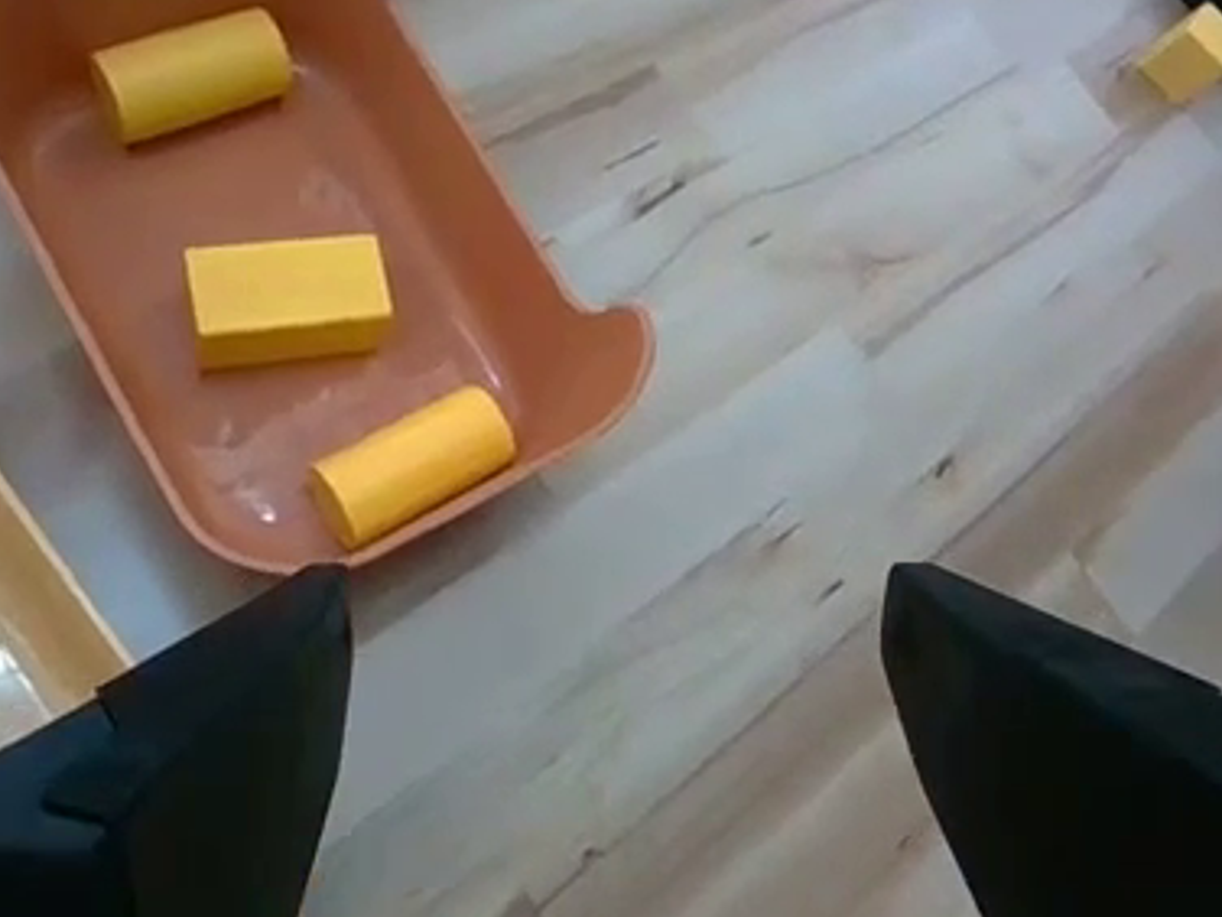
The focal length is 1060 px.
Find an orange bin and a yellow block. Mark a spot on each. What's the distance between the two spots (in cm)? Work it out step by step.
Orange bin: pixel (352, 157), depth ≈ 37.6 cm
Yellow block: pixel (437, 450), depth ≈ 32.5 cm
Gap in the image plane ≈ 10.9 cm
Depth gap = 37.6 − 32.5 = 5.1 cm
Total distance = √(gap in the image plane² + depth gap²) = √(10.9² + 5.1²) = 12.0 cm
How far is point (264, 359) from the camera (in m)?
0.340
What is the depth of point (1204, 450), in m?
0.469
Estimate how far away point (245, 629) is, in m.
0.088
